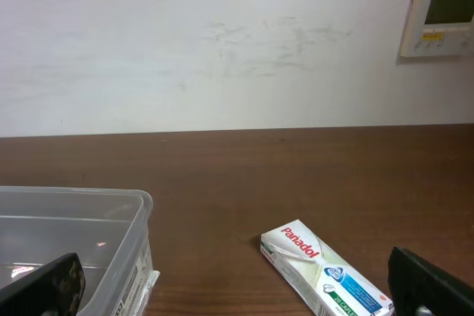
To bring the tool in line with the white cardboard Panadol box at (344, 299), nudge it right.
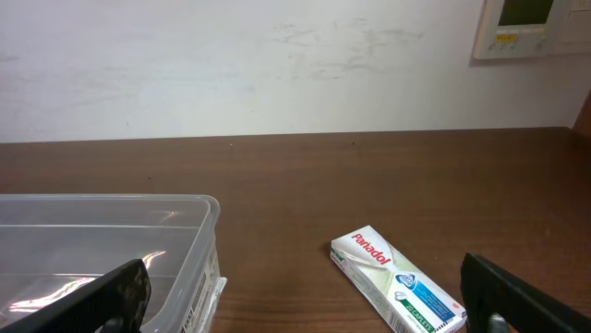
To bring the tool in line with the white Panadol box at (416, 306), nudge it right.
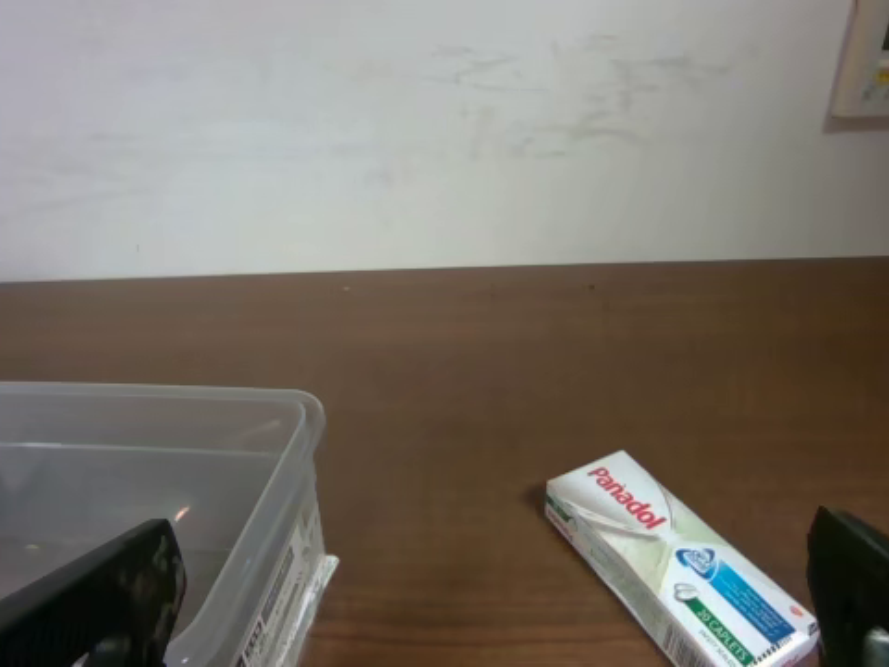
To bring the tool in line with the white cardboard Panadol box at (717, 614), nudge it right.
